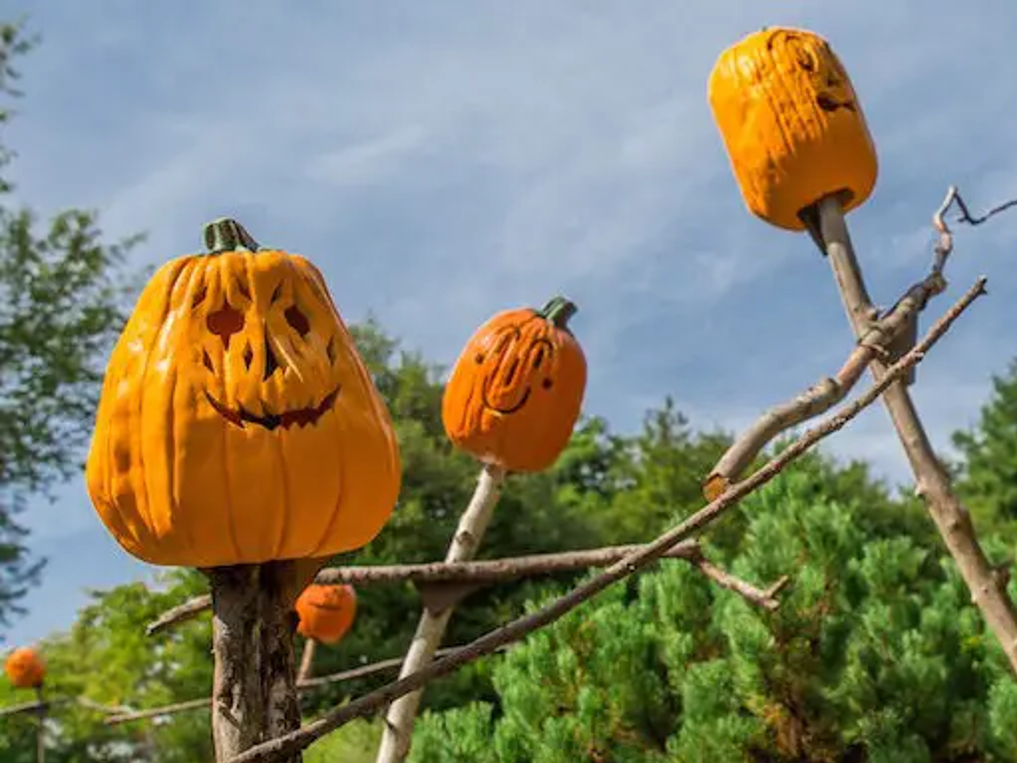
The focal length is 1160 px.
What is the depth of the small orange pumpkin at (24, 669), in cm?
347.3
